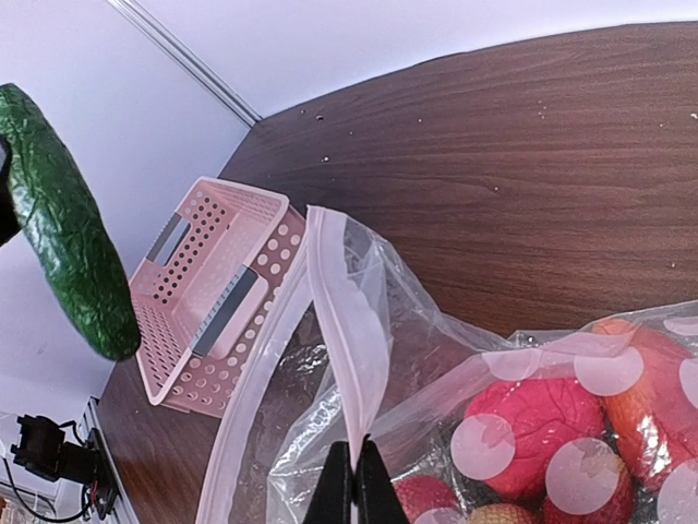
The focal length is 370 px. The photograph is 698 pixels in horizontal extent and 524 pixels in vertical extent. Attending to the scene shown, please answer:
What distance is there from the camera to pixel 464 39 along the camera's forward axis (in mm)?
417

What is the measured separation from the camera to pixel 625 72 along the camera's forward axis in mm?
245

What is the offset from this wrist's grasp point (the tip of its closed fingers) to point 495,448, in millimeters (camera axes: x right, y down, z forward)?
(57, 24, 41)

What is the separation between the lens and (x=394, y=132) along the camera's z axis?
40.9 cm

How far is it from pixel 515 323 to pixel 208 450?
30.4cm

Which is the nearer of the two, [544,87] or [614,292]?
[614,292]

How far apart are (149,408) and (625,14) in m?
0.773

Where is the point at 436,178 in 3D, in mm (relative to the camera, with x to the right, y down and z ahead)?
(75, -73, 325)

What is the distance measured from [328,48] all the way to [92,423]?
804 millimetres

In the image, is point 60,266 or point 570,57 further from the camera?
point 570,57

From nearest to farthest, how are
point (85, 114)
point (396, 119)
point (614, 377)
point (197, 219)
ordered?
point (614, 377), point (396, 119), point (197, 219), point (85, 114)

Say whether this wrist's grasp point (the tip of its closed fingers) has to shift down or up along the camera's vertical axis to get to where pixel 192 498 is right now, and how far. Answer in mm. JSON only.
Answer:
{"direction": "down", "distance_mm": 184}

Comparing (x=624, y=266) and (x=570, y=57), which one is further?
(x=570, y=57)

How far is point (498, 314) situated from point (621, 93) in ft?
0.745

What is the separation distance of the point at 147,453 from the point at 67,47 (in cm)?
75.4

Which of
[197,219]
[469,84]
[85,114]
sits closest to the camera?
[469,84]

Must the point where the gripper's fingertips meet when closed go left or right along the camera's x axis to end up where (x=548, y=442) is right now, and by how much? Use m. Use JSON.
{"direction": "right", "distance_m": 0.076}

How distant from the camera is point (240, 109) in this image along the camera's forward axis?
786 millimetres

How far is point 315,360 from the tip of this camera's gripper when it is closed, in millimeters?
201

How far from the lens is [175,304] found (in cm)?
51.0

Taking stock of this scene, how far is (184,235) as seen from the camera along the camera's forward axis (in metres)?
0.502

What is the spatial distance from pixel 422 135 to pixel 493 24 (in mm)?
197

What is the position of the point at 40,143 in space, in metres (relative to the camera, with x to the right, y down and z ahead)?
(-0.158, -0.058, 0.133)

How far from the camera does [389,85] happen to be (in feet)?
1.582

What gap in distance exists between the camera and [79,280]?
14.2 centimetres

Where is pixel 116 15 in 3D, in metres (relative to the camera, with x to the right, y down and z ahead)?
(-0.512, -0.524, 0.559)

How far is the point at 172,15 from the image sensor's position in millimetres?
581
